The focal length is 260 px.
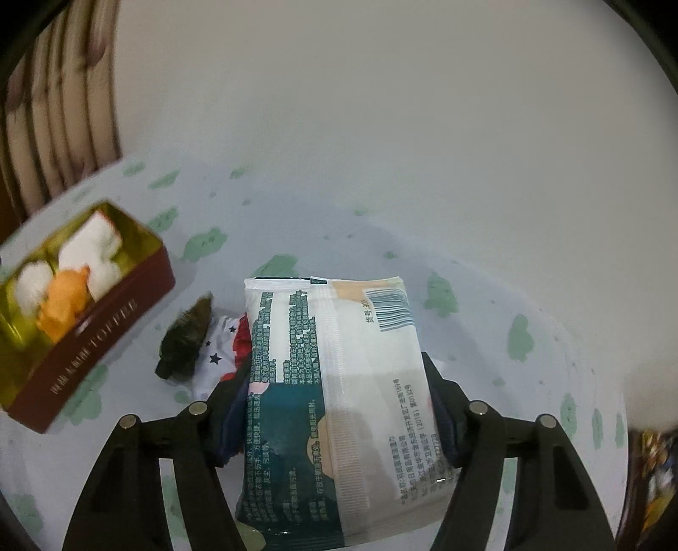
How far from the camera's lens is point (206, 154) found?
402 mm

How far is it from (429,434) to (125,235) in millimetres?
360

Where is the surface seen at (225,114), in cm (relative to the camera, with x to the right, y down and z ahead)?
(-18.0, -28.0, 32.9)

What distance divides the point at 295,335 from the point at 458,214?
26.6 centimetres

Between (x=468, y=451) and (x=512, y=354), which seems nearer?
(x=468, y=451)

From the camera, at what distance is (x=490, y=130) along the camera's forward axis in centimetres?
20.5

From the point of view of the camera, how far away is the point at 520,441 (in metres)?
0.06

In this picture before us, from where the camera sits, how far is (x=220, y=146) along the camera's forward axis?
0.38 m

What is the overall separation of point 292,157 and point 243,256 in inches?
6.67

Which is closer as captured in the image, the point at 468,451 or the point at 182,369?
the point at 468,451

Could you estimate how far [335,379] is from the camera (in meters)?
0.10

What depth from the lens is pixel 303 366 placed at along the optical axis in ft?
0.32

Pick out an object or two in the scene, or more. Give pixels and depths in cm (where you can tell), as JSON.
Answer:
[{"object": "toffee tin", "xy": [98, 334]}, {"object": "wet-wipe pack", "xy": [334, 381], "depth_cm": 9.4}]

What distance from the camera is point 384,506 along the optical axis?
0.06 metres

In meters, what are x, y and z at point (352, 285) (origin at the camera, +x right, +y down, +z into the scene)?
(0.008, -0.001, 0.127)

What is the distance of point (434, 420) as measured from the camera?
0.08 meters

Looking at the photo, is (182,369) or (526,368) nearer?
(182,369)

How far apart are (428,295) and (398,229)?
0.11 metres
